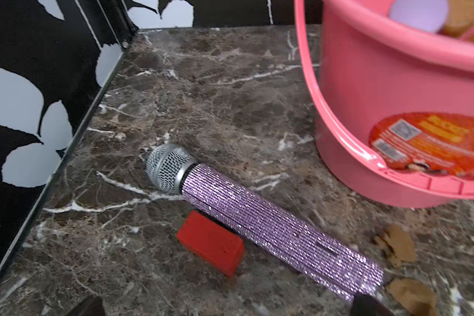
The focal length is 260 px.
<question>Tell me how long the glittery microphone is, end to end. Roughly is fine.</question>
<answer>about 9 inches</answer>
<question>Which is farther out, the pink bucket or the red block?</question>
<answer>the red block</answer>
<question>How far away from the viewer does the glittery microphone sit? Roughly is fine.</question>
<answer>about 8 inches</answer>
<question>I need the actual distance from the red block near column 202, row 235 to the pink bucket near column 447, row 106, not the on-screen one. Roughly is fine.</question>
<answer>about 8 inches</answer>
